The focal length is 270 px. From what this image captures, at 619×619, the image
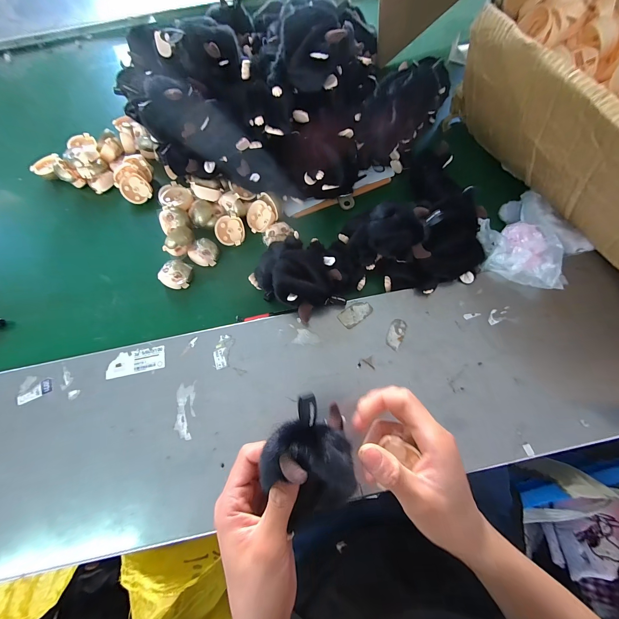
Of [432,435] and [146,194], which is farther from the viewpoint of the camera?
[146,194]

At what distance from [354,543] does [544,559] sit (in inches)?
18.95

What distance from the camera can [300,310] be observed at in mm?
370

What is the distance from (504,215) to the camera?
0.447 metres

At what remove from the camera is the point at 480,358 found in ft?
1.171

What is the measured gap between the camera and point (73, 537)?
1.006 feet

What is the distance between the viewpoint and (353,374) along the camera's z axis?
357 mm

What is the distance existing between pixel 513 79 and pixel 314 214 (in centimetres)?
31.1

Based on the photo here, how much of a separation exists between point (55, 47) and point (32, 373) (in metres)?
0.795

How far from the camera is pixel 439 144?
44.6 centimetres

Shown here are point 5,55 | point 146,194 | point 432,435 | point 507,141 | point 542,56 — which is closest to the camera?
point 432,435

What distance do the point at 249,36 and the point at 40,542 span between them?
734mm

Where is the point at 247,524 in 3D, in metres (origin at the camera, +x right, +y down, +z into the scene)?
(-0.050, 0.173, 0.217)

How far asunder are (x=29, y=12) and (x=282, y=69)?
2.693ft

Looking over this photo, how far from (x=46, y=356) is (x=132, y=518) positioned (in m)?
0.263

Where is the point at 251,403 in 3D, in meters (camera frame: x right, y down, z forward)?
(-0.075, 0.122, 0.350)

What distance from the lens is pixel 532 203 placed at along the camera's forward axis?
42.8cm

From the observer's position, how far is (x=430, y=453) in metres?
0.220

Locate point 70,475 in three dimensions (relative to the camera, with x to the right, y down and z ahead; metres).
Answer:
(-0.290, 0.201, 0.327)

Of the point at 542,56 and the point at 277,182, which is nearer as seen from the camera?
the point at 542,56

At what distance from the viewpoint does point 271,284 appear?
1.205ft

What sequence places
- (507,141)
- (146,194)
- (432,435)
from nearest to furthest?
(432,435)
(507,141)
(146,194)
